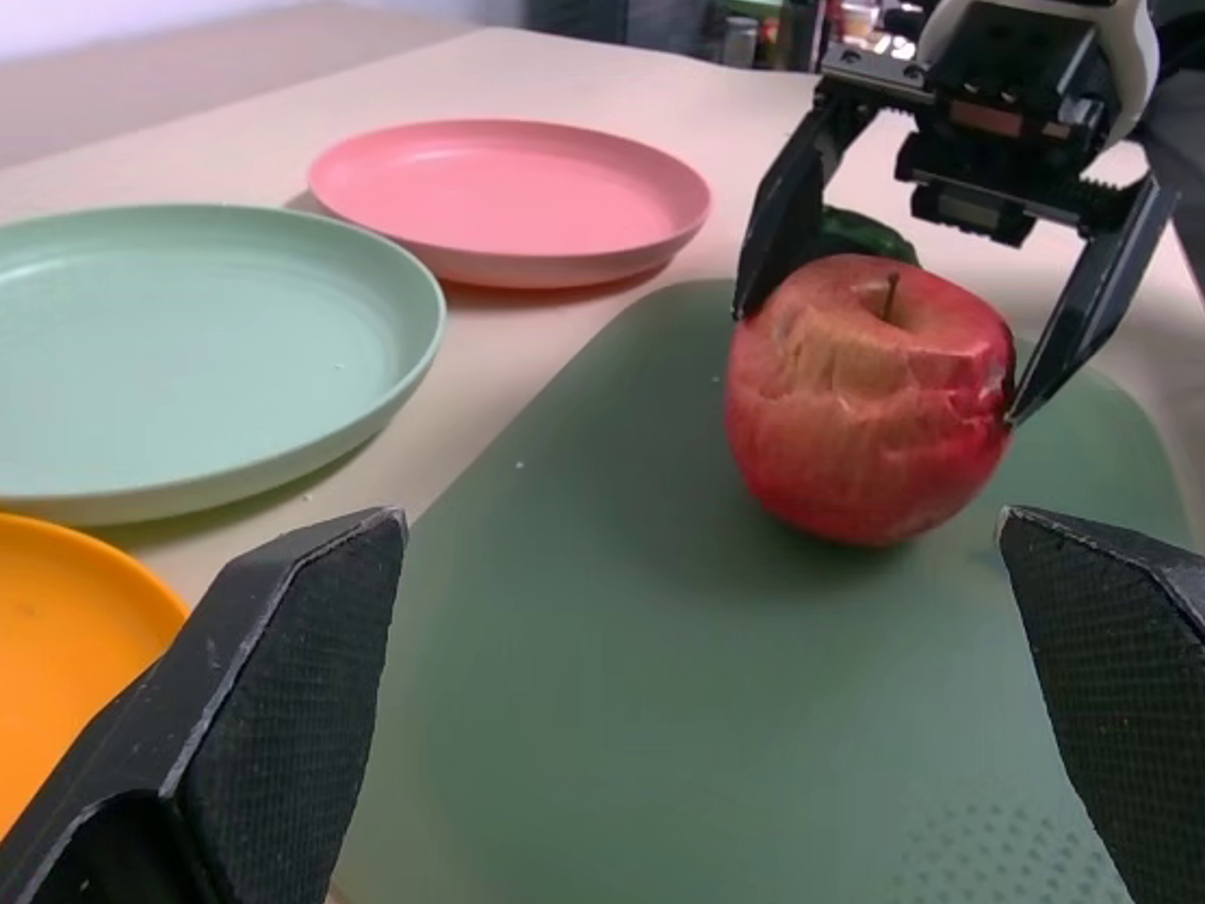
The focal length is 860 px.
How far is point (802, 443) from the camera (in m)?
0.21
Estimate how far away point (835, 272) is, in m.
0.23
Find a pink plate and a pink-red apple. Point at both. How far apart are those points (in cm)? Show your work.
Pink plate: at (521, 204), depth ≈ 42.7 cm
Pink-red apple: at (872, 371), depth ≈ 20.2 cm
Offset across the image ≈ 15.3 cm
Depth offset = 42.7 − 20.2 = 22.5 cm
Total distance = √(offset across the image² + depth offset²) = √(15.3² + 22.5²) = 27.2 cm
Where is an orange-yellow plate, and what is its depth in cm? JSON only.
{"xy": [48, 616], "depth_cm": 19.2}
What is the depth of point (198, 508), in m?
0.22
